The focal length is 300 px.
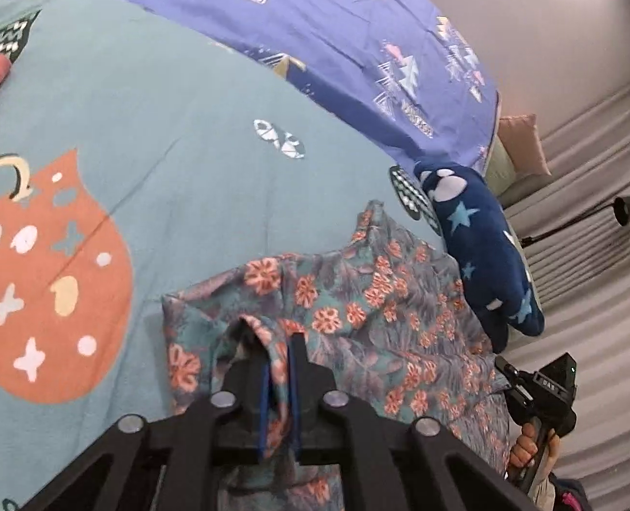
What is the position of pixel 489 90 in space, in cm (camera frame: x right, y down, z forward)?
(78.8, -72.3, 100.0)

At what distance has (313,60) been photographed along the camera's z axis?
482 mm

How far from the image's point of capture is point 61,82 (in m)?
0.137

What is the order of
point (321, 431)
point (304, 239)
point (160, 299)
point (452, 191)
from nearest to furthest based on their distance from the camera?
1. point (321, 431)
2. point (160, 299)
3. point (304, 239)
4. point (452, 191)

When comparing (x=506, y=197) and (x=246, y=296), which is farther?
(x=506, y=197)

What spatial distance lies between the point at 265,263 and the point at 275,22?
0.545 meters

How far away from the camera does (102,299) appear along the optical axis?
100 millimetres

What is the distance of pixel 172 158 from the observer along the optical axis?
0.154 metres

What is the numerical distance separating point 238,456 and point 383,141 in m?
0.664

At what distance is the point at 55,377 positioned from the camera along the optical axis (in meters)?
0.074

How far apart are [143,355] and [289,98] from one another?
0.265m

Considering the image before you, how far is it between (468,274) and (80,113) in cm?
43.4

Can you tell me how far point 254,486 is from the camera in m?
0.092

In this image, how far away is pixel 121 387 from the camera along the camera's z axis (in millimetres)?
88

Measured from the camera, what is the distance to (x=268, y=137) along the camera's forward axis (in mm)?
212

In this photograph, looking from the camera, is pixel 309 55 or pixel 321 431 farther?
pixel 309 55

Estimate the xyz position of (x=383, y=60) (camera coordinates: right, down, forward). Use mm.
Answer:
(194, -512, 649)

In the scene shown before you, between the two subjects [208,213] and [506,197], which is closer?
[208,213]

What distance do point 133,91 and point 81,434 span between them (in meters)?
0.215

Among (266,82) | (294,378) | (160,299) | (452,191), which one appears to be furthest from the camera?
(452,191)

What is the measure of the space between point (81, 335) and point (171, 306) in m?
0.041

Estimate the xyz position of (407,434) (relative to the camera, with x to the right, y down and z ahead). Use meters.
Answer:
(0.027, 0.049, 0.070)

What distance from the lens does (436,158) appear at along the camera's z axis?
0.793 m
